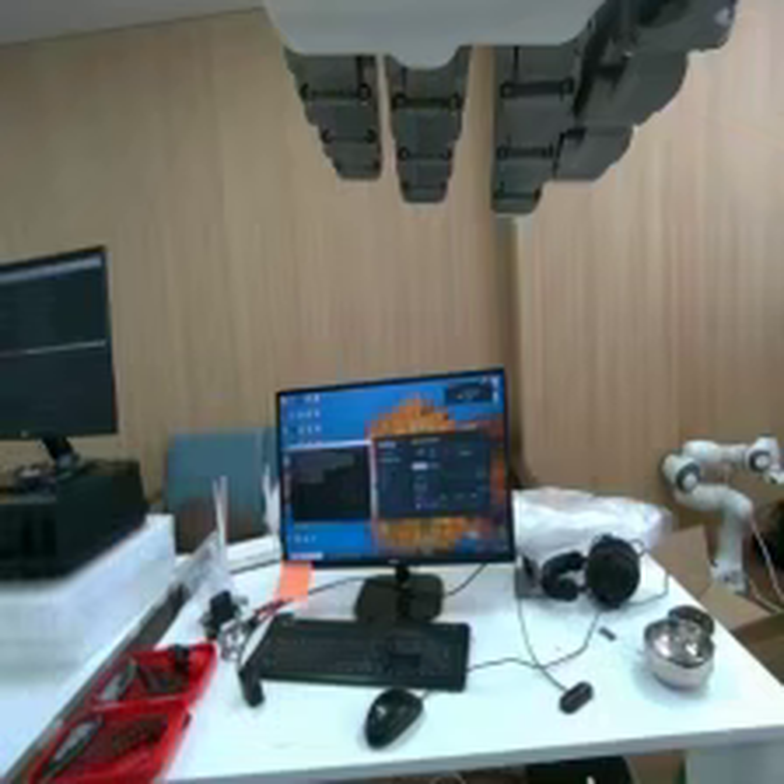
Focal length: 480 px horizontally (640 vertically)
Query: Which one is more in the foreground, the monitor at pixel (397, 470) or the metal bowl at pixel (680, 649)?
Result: The metal bowl
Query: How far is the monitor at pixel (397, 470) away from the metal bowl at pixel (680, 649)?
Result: Approx. 60.3 cm
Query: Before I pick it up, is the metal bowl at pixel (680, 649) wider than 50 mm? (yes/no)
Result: Yes
